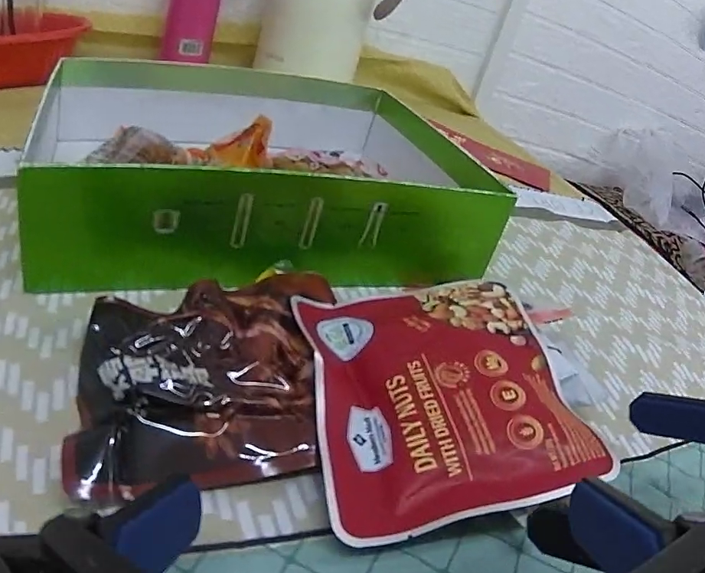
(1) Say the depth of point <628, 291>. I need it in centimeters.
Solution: Roughly 44.6 cm
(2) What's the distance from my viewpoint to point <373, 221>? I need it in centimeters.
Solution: Roughly 30.8 cm
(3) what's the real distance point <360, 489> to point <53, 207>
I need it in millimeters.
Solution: Roughly 182 mm
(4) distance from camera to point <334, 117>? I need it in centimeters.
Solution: Roughly 48.6 cm
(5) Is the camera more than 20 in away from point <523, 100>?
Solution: Yes
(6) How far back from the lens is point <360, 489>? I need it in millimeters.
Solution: Roughly 198 mm
